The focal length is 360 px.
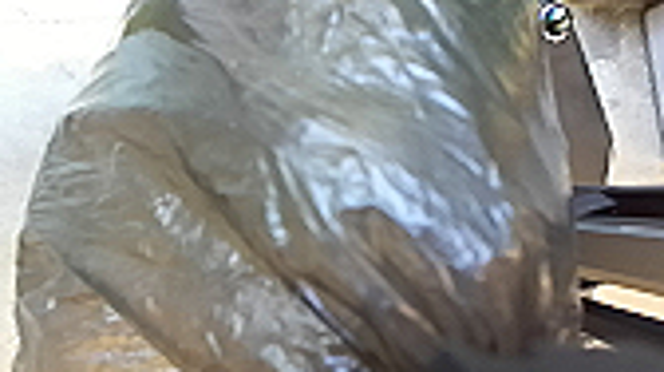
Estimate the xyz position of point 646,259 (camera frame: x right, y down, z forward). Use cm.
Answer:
(17.5, 4.1, 20.0)

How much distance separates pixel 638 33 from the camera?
42.56 inches

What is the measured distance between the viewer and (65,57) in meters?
0.636

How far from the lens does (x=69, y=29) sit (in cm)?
63.9

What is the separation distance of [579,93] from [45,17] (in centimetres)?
90.6

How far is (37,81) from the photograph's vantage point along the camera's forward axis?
0.616 m

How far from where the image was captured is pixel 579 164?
55.9cm

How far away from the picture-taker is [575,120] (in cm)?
56.2

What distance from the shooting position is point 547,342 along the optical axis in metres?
0.132

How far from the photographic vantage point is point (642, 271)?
0.651 ft

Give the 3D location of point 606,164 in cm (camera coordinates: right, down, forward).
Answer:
(44.5, -3.6, 58.1)

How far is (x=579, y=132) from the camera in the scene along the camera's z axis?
56.0 centimetres

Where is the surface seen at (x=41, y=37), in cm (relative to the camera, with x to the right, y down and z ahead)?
(-50.6, -25.9, 62.1)
